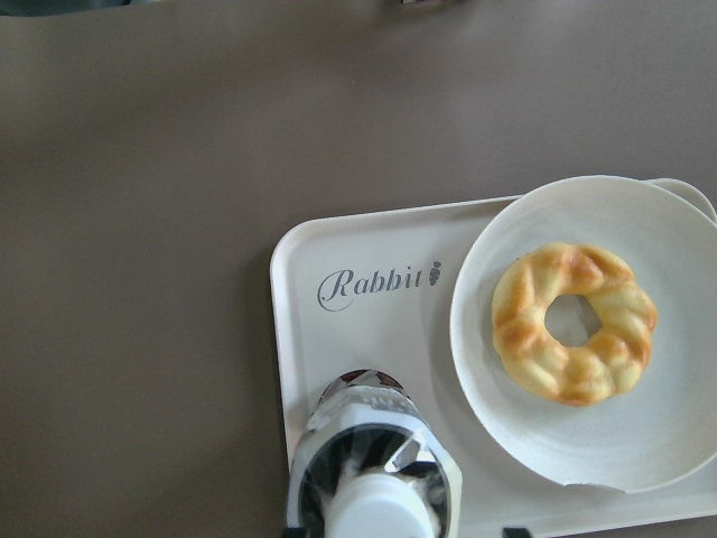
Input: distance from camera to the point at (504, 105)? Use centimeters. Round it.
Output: Around 38 centimeters.
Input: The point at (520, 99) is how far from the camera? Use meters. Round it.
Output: It's roughly 0.38 meters from the lens.
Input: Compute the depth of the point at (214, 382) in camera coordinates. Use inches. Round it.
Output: Its depth is about 14 inches.
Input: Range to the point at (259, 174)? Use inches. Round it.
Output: The camera is 15 inches from the point at (259, 174).
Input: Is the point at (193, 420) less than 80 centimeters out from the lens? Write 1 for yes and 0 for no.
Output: 1
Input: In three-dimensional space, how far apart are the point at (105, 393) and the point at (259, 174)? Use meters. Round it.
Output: Around 0.18 meters, point to point.
